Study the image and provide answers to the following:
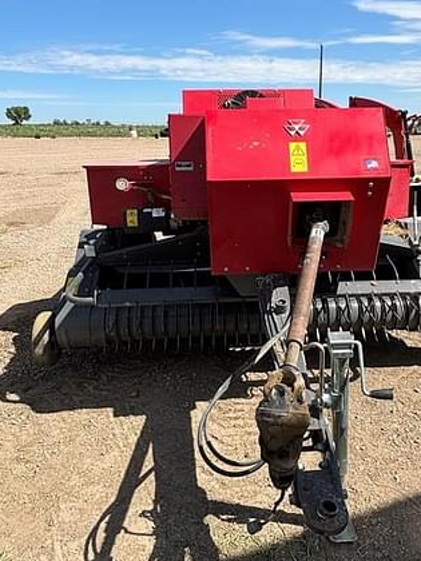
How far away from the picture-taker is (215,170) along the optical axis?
3320 millimetres

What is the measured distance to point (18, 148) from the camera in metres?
32.6

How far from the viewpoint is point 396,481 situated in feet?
10.3

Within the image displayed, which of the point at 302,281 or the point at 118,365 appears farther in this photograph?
the point at 118,365

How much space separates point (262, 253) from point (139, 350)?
1.85m

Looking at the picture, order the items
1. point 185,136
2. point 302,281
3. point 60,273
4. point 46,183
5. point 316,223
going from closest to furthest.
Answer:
point 302,281 → point 316,223 → point 185,136 → point 60,273 → point 46,183

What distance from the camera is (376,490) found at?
3.06 metres

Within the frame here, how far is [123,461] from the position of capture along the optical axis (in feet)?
11.4

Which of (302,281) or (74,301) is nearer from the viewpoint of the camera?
(302,281)

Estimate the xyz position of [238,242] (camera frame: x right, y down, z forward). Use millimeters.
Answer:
(192, -257, 3584)

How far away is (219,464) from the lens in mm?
3423

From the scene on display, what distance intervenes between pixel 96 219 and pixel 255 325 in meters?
1.82

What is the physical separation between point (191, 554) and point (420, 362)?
8.86 ft

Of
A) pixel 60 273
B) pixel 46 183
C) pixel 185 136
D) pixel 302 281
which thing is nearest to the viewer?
pixel 302 281

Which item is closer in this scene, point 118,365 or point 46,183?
point 118,365

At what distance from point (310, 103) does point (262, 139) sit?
178cm

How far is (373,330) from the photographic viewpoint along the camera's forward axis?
4205 millimetres

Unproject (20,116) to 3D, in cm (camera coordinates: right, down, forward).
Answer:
(-2584, -2263, 7616)

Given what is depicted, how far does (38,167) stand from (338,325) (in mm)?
20065

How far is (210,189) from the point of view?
3.32 m

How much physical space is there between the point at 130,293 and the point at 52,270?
12.6ft

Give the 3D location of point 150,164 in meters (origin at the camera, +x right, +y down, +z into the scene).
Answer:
(-0.54, -1.08, 5.05)

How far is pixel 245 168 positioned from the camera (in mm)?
3322
